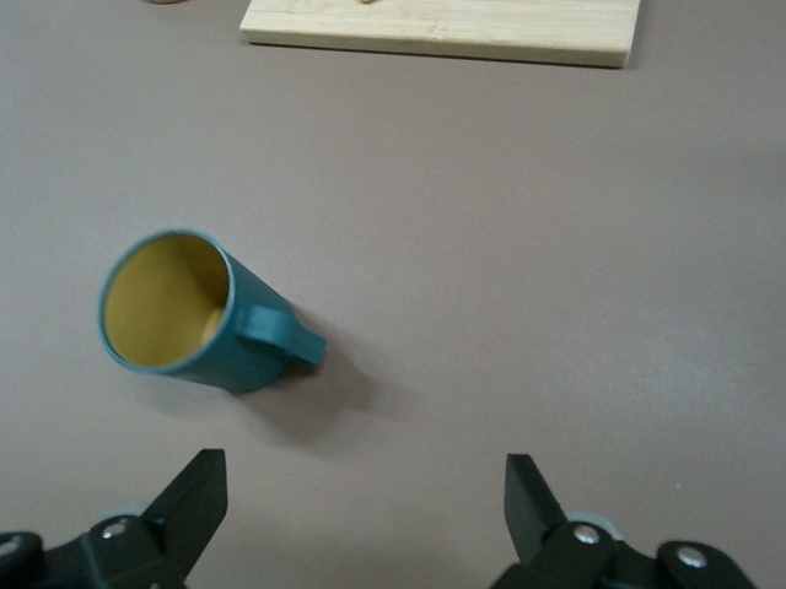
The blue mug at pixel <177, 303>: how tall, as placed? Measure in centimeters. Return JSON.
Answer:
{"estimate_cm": 9.4}
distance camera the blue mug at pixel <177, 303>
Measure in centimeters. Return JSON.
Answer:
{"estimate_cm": 30.5}
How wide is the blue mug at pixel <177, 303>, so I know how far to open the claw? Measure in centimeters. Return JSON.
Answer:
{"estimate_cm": 6.9}
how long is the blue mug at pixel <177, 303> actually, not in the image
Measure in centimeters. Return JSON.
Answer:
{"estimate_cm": 11.5}
